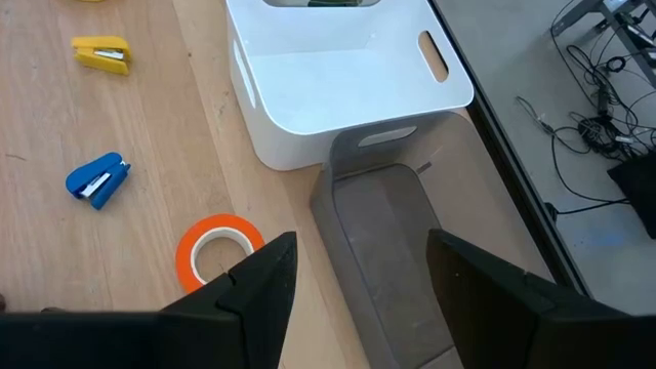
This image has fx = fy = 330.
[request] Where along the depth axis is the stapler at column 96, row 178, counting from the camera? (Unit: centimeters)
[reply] 22.9 cm
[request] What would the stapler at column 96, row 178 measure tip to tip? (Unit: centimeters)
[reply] 3.9 cm
